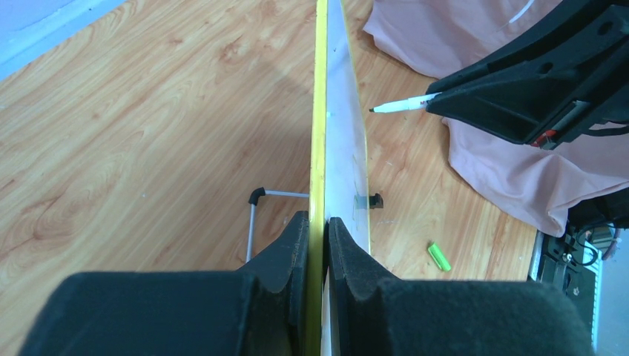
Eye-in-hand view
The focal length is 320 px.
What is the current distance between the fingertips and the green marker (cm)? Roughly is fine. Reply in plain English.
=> My estimate: 34cm.
